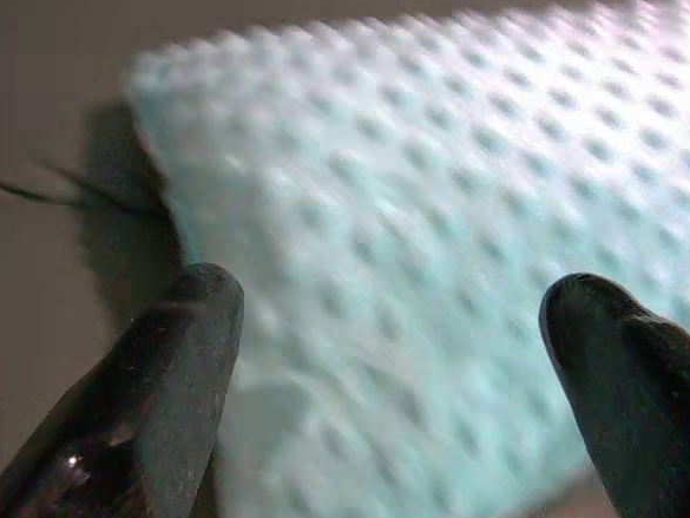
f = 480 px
**Question:** For this photo, is the spot at column 636, row 457 or the spot at column 356, row 93 closer to the camera?
**Answer:** The spot at column 636, row 457 is the nearer one.

**Question:** At what distance from the camera does the spot at column 337, row 353 appear?
**Answer:** 14.7 cm, roughly.

**Question:** Not the pixel distance, the real one: how far is the spot at column 537, row 460 from the spot at column 175, row 283?
**Answer:** roughly 12.3 cm

**Question:** Does the spot at column 675, row 69 lie farther from the camera than the spot at column 537, row 460?
**Answer:** Yep.

**Question:** The spot at column 2, row 172 or the spot at column 175, row 283: which one is farther away from the camera?
**Answer:** Looks like the spot at column 2, row 172.

